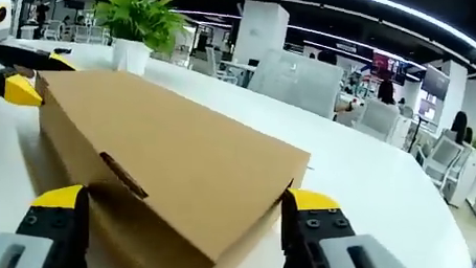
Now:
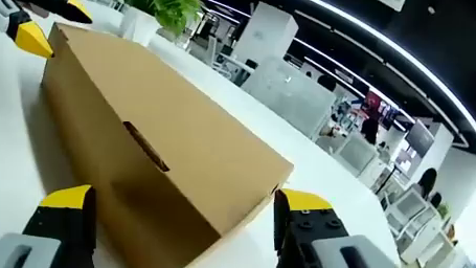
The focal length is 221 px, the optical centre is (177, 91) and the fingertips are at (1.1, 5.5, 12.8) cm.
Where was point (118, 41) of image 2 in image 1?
[103, 75]
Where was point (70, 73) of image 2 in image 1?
[56, 117]
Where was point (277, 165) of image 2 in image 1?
[291, 158]
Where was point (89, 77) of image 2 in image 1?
[68, 117]
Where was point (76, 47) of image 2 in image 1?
[56, 91]
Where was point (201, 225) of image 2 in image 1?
[194, 252]
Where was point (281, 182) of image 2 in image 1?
[299, 174]
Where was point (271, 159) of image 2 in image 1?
[283, 153]
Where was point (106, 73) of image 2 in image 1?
[85, 111]
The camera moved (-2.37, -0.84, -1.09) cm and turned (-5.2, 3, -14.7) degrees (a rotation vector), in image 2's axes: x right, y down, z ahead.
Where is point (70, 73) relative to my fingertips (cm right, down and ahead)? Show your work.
In image 1: (56, 117)
Lens distortion: too large to triangulate
Estimated depth ≈ 19.1 cm
Right of the camera ≈ -10.1 cm
Down from the camera ≈ -1.7 cm
From the fingertips = (right, down, depth) − fingertips = (-10.1, -1.7, 19.1) − (1.1, 5.5, 12.8) = (-11.2, -7.2, 6.3) cm
Would closing now pinch that exact spot? no
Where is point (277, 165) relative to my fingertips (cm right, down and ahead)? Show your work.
In image 1: (291, 158)
Lens distortion: too large to triangulate
Estimated depth ≈ 17.8 cm
Right of the camera ≈ 9.1 cm
Down from the camera ≈ 6.7 cm
From the fingertips = (right, down, depth) − fingertips = (9.1, 6.7, 17.8) − (1.1, 5.5, 12.8) = (8.0, 1.2, 5.0) cm
Would closing now pinch that exact spot? no
